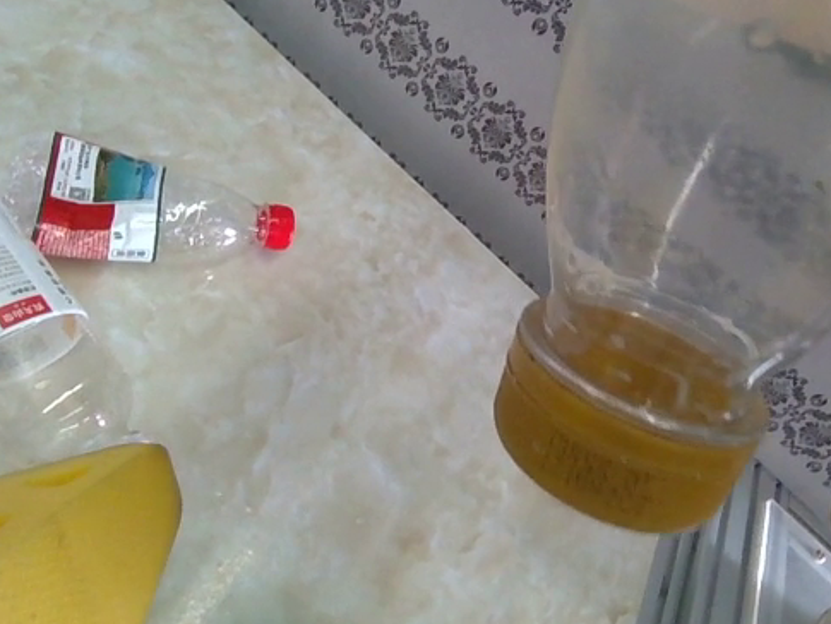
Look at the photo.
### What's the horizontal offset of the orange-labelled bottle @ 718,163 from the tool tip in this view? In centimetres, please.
right 2.6 centimetres

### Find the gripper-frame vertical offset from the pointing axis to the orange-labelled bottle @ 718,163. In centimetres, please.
up 4.4 centimetres

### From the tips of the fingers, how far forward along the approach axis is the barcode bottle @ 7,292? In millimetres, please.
about 199 millimetres

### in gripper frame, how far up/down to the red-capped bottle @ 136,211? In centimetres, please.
down 9.3 centimetres

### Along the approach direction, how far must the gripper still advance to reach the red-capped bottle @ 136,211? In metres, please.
about 0.302 metres

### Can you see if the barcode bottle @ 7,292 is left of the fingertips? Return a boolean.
true

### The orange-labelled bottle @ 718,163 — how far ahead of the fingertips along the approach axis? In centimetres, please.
about 0.9 centimetres

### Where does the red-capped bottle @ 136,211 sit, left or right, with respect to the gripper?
left

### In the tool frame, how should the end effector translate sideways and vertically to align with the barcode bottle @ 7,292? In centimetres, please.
left 23.4 centimetres / down 8.9 centimetres

